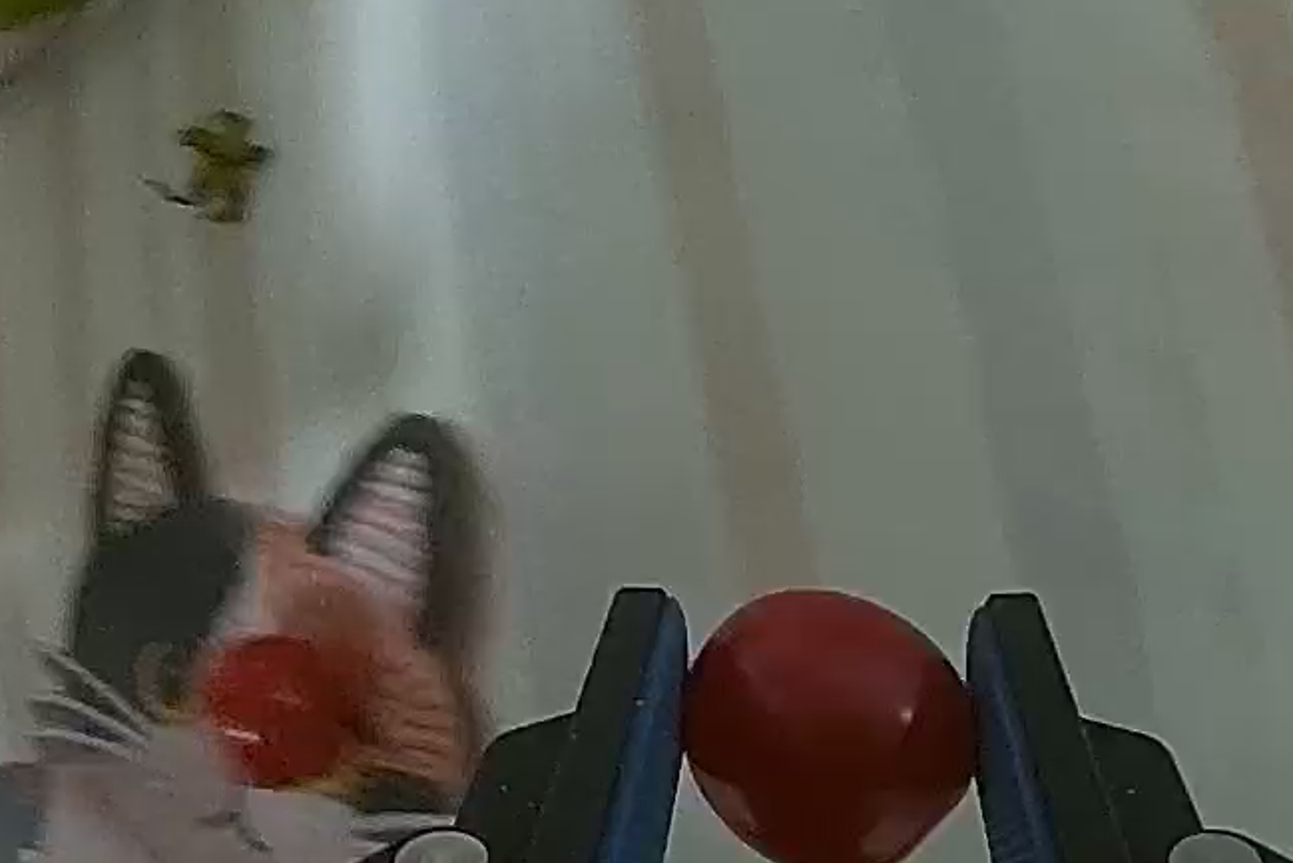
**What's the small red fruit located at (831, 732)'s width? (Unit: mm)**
I'd estimate 29 millimetres.

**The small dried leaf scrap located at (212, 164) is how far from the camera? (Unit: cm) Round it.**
Roughly 21 centimetres.

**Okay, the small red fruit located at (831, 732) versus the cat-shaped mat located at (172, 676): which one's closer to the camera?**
The nearer one is the small red fruit.

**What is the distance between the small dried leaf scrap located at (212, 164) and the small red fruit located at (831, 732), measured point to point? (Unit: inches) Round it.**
It comes to 7 inches.

